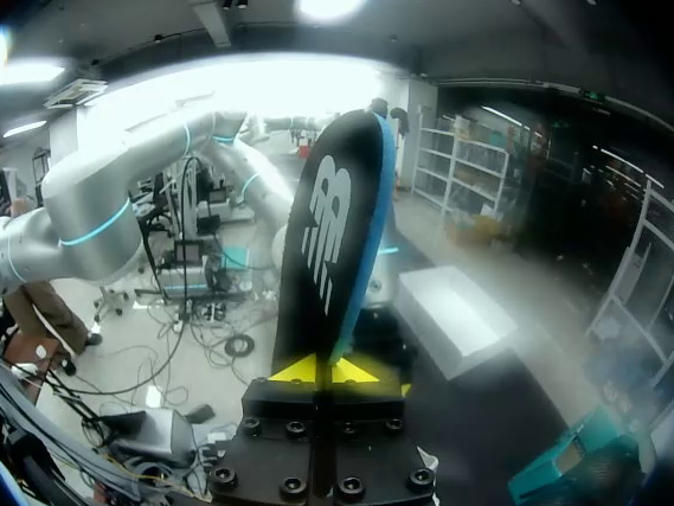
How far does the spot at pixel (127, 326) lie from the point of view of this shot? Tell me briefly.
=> Roughly 1.43 metres.
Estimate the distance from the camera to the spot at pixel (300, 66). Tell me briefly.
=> 3.45 metres or so.
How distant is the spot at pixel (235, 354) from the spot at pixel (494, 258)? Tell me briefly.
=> Somewhere around 3.24 metres.
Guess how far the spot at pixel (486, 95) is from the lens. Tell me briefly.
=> I'd say 3.54 metres.
